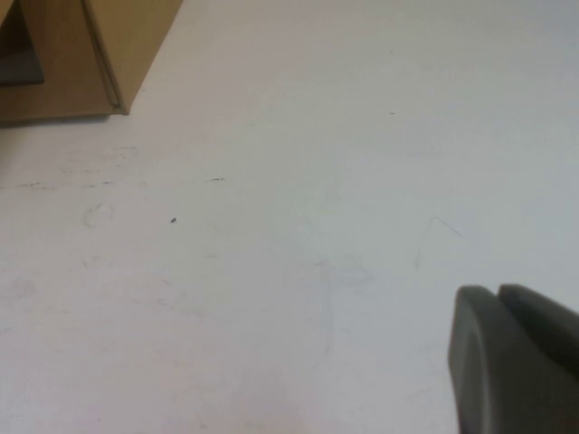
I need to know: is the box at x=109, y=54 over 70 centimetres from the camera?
no
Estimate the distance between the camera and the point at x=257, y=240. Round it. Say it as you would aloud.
thirty-two centimetres
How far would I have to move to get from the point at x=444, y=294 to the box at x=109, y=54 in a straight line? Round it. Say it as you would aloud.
twenty-nine centimetres
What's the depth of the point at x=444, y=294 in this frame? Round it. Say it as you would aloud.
twenty-eight centimetres
